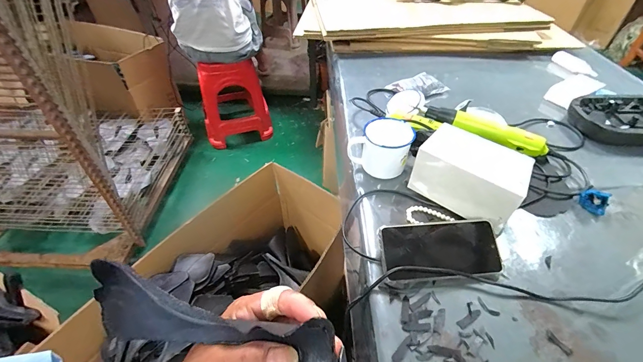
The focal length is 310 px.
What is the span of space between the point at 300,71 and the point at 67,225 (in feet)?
5.446

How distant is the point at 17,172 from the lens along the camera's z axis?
1.185 m

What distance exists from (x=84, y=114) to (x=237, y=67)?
2.841 ft

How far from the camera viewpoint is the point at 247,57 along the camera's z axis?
1.620m

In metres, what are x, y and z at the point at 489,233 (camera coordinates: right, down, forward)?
(0.240, 0.076, 0.441)

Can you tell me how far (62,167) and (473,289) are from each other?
144.1 centimetres

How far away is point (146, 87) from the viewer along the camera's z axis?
165.2 cm

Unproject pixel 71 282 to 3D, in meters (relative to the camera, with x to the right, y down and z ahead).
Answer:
(-1.064, 0.433, 1.314)

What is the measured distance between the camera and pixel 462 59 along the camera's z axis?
37.03 inches

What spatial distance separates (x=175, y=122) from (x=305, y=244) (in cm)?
103.2

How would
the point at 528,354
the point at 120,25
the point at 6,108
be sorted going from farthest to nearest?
1. the point at 120,25
2. the point at 6,108
3. the point at 528,354

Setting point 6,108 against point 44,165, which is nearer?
point 6,108

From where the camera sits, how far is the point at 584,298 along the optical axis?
408 mm

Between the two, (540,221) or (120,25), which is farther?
(120,25)

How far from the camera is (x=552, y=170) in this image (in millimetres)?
581

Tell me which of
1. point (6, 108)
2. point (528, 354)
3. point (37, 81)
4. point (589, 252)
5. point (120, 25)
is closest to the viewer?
point (528, 354)

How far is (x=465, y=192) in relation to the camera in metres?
0.484

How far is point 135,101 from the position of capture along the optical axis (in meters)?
1.684

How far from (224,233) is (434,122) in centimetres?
80.7

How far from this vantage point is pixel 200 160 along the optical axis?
1.833m

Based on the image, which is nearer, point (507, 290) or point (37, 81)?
point (507, 290)

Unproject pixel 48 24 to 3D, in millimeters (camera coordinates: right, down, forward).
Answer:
(-824, -473, 933)

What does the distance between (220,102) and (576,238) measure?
6.850 ft
